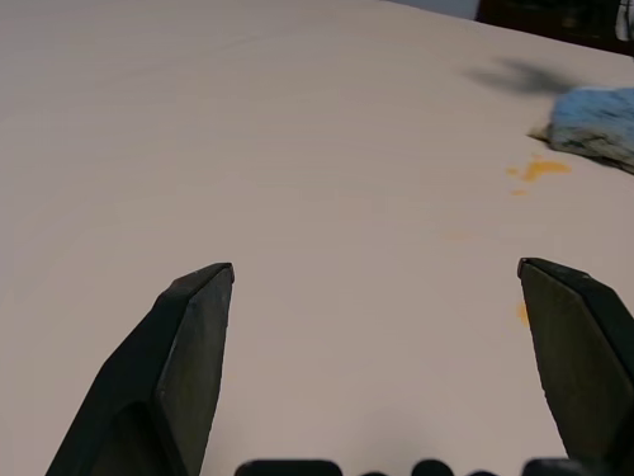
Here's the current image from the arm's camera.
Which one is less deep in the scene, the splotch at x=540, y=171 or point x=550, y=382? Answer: Point x=550, y=382.
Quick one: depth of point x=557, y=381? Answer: 10.2 cm.
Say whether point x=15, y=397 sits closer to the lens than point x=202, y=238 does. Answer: Yes.
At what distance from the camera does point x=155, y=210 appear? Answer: 31.7 cm.
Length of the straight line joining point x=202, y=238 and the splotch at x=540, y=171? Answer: 27.4 cm.
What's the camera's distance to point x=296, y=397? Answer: 21.0 cm.
